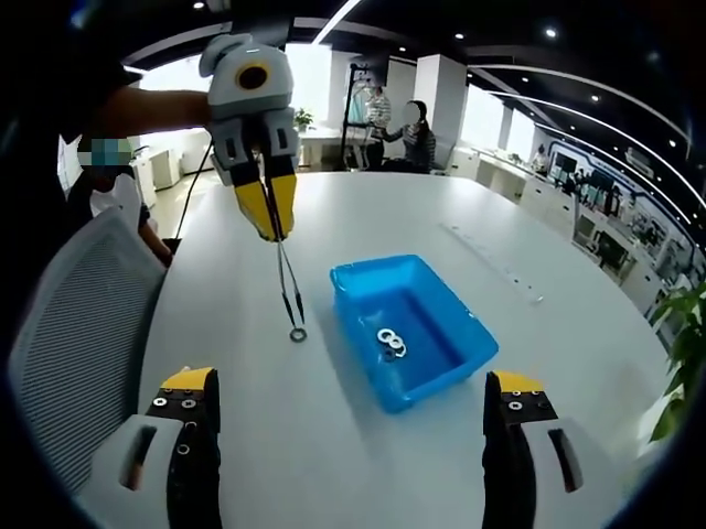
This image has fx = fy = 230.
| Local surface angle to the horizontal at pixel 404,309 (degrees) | 2 deg |
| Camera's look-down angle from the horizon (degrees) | 36 deg |
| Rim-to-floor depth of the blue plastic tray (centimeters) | 5.1 centimeters |
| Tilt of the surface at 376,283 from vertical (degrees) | 9 deg |
